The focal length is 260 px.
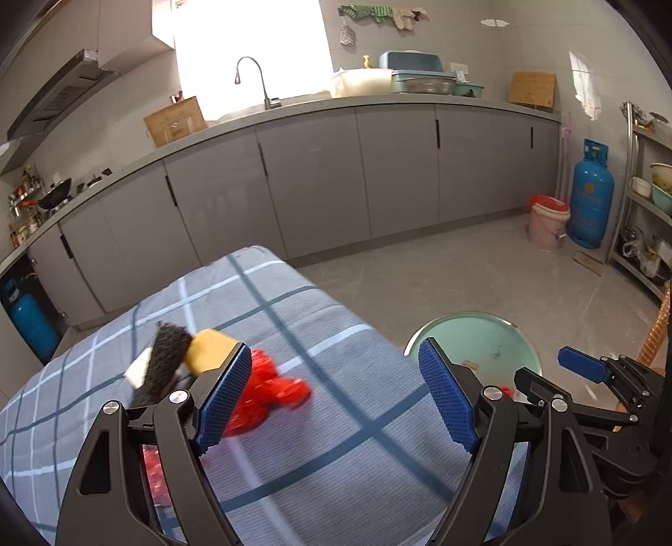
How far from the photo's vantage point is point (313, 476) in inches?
6.06

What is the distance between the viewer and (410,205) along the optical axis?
4.057ft

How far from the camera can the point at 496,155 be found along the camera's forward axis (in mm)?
1159

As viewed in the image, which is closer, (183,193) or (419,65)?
(183,193)

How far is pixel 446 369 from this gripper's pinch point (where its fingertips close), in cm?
6.1

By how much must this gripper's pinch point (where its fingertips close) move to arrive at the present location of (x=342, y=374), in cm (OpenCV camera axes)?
(0.9, 5.8, 10.2)

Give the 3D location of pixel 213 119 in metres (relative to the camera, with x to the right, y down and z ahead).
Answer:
(-0.723, -0.945, 1.238)

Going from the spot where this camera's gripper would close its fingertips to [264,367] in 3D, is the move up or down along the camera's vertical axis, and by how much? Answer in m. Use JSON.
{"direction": "down", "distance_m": 0.044}

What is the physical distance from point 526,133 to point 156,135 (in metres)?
2.242

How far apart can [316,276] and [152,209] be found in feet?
2.821

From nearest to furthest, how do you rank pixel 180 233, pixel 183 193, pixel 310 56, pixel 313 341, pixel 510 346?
pixel 313 341 < pixel 510 346 < pixel 183 193 < pixel 180 233 < pixel 310 56

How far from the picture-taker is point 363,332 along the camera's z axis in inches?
10.78

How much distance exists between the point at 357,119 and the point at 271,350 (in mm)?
1032

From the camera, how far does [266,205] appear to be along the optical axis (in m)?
1.088

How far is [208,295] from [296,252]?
88.8 centimetres

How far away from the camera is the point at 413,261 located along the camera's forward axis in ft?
3.973

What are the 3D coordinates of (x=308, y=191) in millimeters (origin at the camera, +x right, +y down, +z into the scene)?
(-106, -369, 1099)

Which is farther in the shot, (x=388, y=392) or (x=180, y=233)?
(x=180, y=233)

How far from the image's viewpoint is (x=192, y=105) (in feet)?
3.506

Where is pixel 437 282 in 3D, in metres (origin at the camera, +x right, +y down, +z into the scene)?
(0.454, 0.030, 1.067)

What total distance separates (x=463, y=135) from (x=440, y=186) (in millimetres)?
311

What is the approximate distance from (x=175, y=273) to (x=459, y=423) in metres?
1.367

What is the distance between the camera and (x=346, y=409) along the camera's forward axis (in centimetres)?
20.1

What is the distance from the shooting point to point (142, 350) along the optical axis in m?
0.284

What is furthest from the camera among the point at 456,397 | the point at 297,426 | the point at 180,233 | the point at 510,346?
the point at 180,233

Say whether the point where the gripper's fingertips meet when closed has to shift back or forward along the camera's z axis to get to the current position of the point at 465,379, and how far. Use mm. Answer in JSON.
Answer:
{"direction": "back", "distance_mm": 51}

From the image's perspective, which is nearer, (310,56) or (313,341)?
(313,341)
